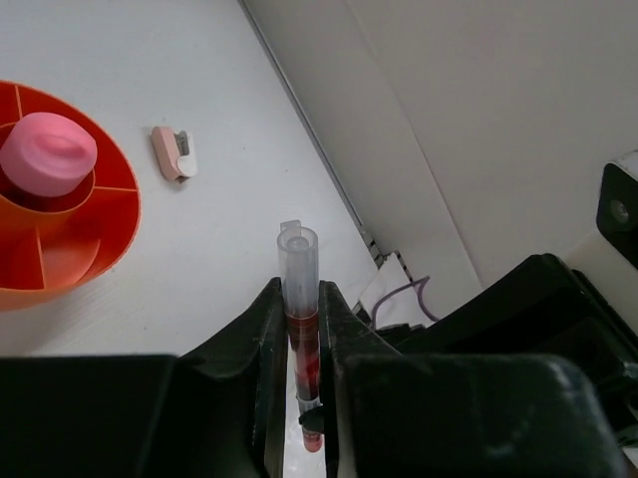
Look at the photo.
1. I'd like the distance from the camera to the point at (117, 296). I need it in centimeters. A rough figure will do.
approx. 37 centimeters
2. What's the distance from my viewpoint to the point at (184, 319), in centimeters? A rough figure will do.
approx. 41 centimeters
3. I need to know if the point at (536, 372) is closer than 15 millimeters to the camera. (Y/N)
N
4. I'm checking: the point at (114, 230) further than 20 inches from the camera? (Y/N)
N
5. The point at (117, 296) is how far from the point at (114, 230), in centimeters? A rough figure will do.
approx. 8 centimeters
